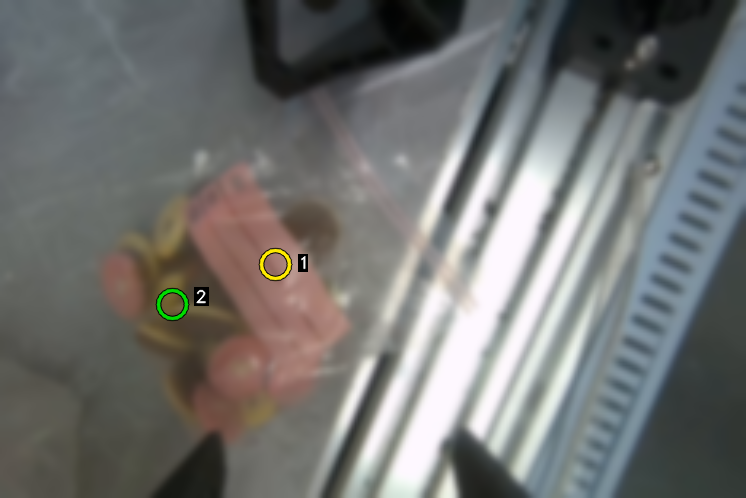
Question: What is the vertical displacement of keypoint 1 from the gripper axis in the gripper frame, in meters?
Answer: Jog 0.028 m up.

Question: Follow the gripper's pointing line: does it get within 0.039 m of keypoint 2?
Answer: No.

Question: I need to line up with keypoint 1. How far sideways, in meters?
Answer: It comes to 0.028 m left.

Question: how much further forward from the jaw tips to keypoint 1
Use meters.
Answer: Approx. 0.060 m.

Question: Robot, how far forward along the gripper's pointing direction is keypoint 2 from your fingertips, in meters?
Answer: 0.060 m in the pointing direction.

